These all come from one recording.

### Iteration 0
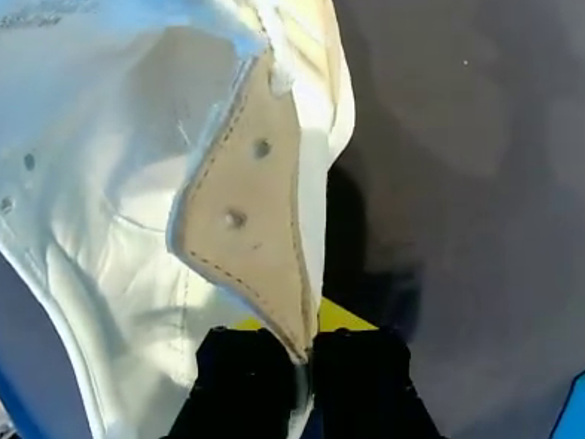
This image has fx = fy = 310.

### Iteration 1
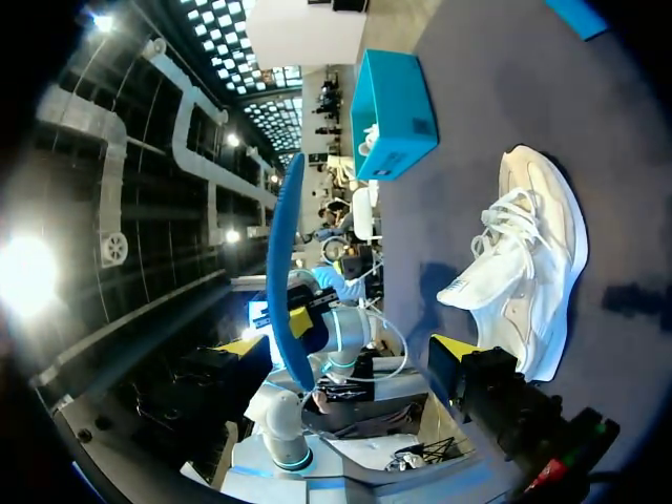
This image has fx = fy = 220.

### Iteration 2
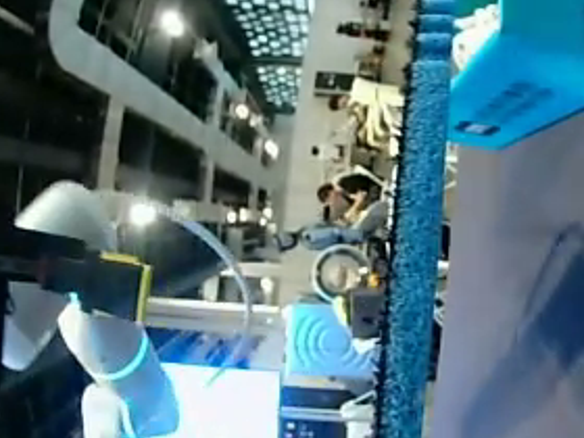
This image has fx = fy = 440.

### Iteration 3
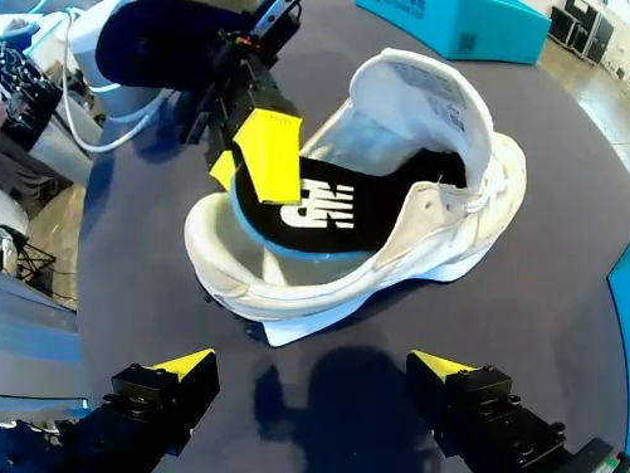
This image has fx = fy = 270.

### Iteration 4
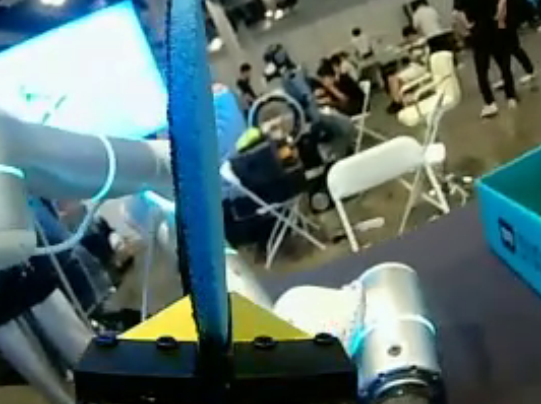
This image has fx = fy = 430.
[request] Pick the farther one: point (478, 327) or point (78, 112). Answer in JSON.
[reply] {"answer": "point (78, 112)"}
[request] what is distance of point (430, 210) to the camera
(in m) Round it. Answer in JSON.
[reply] {"answer_m": 2.73}
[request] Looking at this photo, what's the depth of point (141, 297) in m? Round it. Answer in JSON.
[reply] {"answer_m": 3.35}
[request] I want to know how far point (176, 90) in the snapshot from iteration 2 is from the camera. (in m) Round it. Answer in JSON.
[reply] {"answer_m": 7.96}
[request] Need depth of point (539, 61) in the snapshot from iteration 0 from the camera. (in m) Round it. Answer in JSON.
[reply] {"answer_m": 0.15}
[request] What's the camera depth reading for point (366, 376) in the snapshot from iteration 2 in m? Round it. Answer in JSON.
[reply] {"answer_m": 3.10}
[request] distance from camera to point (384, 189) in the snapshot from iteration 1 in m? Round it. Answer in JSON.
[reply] {"answer_m": 0.90}
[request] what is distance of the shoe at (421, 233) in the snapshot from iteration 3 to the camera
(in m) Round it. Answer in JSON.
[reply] {"answer_m": 0.12}
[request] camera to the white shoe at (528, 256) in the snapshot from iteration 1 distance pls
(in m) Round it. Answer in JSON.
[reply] {"answer_m": 0.14}
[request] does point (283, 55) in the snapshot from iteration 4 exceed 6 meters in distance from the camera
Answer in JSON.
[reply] {"answer": false}
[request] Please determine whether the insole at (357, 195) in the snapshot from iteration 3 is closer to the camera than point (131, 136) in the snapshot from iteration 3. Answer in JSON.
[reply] {"answer": true}
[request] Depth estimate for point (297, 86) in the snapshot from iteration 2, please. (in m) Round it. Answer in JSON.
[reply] {"answer_m": 8.22}
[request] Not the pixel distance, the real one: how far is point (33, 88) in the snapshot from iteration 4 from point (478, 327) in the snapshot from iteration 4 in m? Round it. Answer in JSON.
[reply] {"answer_m": 1.92}
